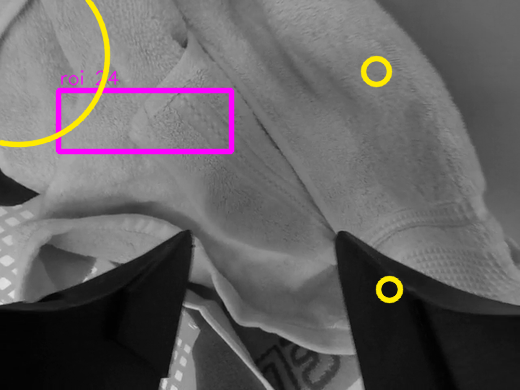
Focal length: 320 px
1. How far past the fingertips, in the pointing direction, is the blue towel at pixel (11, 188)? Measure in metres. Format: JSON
{"answer_m": 0.050}
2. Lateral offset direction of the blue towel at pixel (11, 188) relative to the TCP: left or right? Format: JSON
{"answer": "left"}
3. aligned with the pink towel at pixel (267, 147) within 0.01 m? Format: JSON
{"answer": false}
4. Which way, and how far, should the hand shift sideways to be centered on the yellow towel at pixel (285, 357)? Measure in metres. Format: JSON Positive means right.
{"right_m": 0.015}
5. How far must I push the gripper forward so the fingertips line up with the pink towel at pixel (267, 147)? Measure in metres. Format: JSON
{"answer_m": 0.037}
